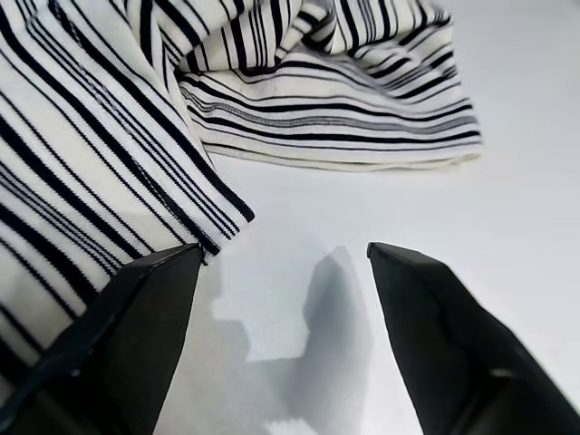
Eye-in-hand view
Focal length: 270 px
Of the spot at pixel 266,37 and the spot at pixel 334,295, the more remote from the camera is the spot at pixel 266,37.
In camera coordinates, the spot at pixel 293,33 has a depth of 152 mm.
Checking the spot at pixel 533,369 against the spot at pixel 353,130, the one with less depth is the spot at pixel 533,369.
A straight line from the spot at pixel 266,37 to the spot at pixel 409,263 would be 133 mm long.
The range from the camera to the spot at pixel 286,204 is 128 mm.
